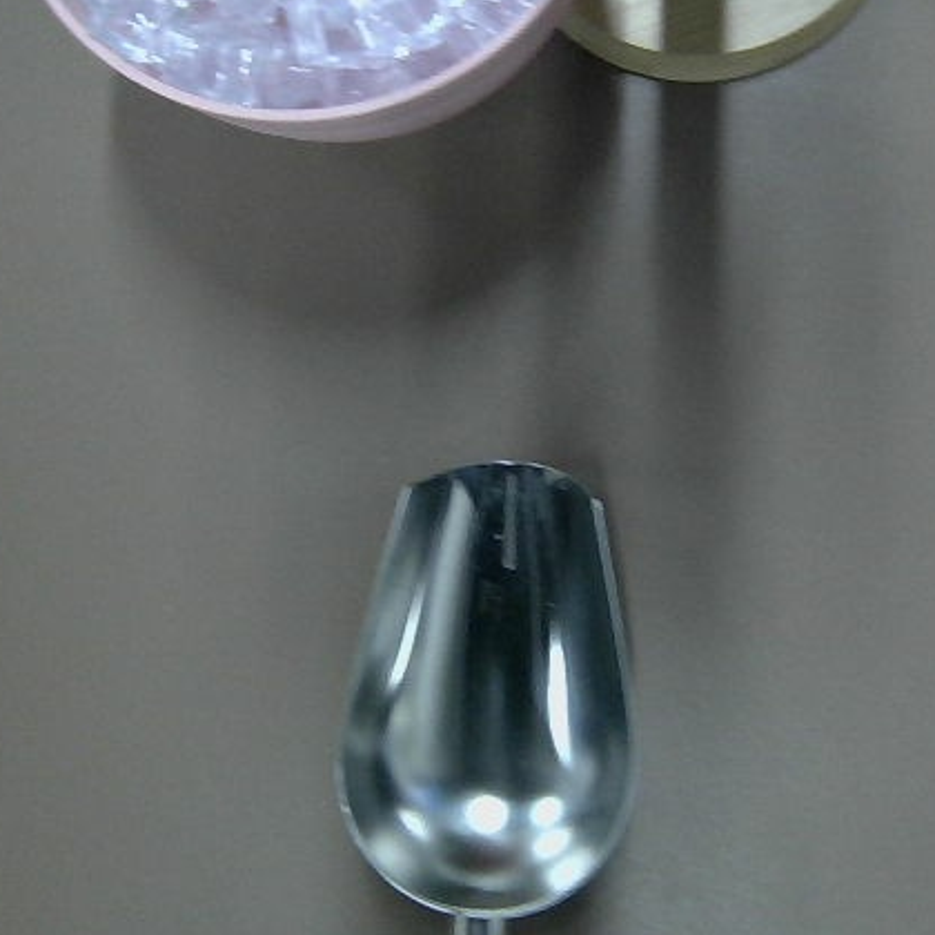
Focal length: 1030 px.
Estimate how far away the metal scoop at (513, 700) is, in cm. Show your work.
Physical size ≈ 9.5 cm
Edge pixels: (348, 700), (628, 700)
Size in pixels = 628 − 348 = 280 px
Depth = focal length × physical size ÷ size in pixels = 1030 × 9.5 ÷ 280 = 34.9 cm
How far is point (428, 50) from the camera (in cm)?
33.5
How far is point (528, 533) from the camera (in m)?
0.36
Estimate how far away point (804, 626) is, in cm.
36.6
